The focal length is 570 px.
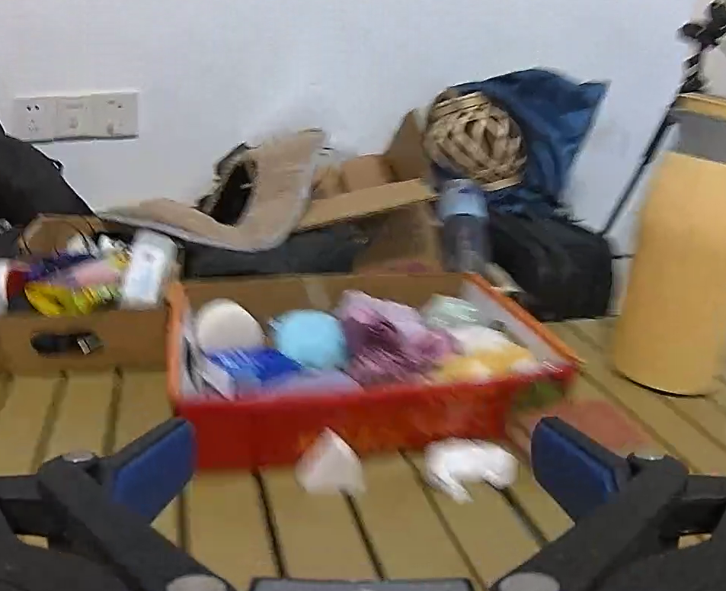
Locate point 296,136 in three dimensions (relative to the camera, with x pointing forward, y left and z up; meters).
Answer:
(0.891, 0.107, 0.256)

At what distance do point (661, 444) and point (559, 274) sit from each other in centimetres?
29.0

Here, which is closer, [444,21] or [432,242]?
[432,242]

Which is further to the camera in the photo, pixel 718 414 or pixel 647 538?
pixel 718 414

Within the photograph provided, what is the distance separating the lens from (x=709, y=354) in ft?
1.717

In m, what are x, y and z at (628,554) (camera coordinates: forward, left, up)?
(0.067, -0.037, -0.036)

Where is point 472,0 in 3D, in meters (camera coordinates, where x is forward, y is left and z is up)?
(1.086, -0.235, 0.630)

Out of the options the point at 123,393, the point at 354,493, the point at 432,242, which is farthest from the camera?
the point at 432,242

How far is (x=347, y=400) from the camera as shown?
397 mm

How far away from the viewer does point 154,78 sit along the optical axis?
0.974 meters

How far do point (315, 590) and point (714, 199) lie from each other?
0.556 m

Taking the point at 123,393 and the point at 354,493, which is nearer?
the point at 354,493

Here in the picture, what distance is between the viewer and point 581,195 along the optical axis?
4.364ft

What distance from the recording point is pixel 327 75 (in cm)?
106.4

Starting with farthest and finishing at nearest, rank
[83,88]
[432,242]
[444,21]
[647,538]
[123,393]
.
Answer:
[444,21] > [83,88] > [432,242] > [123,393] > [647,538]

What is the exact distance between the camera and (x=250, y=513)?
1.202ft

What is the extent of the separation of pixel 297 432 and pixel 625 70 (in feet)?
4.217

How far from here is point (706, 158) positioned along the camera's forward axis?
479 millimetres

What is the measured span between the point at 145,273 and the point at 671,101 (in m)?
1.406

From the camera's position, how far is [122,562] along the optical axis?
0.210 ft

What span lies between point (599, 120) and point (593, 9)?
0.918 feet

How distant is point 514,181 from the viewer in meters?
1.061

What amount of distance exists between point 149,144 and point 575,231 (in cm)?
81.8
